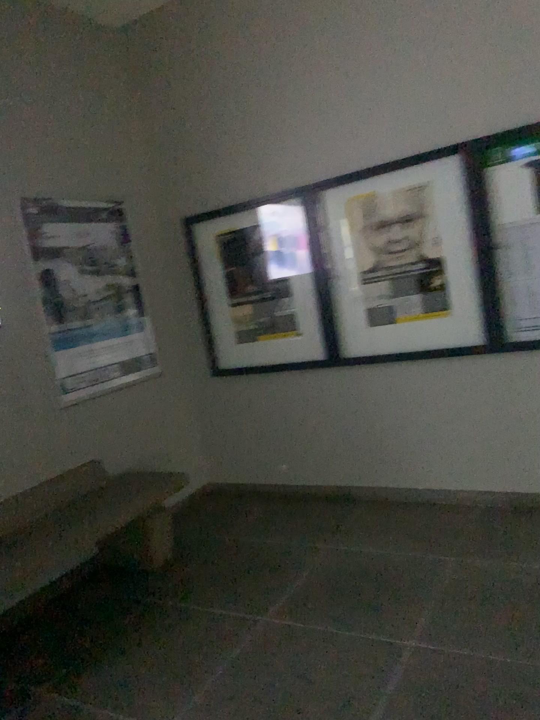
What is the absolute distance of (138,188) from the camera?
411cm

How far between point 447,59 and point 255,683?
121 inches

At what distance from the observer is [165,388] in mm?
4160

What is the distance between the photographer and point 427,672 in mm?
2137

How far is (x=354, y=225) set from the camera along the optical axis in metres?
3.54

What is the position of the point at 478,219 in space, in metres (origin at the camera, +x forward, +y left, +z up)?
(3.17, -1.11, 0.70)

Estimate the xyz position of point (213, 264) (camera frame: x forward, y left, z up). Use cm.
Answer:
(411, 38, 60)

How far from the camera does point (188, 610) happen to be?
2.83 meters

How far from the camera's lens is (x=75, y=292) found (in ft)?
11.8

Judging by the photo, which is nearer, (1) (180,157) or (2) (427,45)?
(2) (427,45)

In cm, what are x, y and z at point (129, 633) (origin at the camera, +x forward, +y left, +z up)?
(273, 63, -128)

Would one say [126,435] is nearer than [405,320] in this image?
No

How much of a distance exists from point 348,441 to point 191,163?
213cm

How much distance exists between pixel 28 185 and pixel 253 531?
7.86ft

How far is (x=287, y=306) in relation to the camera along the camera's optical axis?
389 centimetres

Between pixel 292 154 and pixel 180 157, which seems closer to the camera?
pixel 292 154

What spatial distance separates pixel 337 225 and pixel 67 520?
2.22 metres

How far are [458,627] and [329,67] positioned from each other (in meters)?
2.95

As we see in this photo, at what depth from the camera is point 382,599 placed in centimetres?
263

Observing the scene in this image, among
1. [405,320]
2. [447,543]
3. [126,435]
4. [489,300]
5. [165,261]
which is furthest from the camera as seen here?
[165,261]

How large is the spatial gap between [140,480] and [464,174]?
8.12ft

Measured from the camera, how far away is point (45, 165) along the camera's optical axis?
3518 millimetres

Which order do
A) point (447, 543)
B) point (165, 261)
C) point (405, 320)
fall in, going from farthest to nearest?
point (165, 261)
point (405, 320)
point (447, 543)
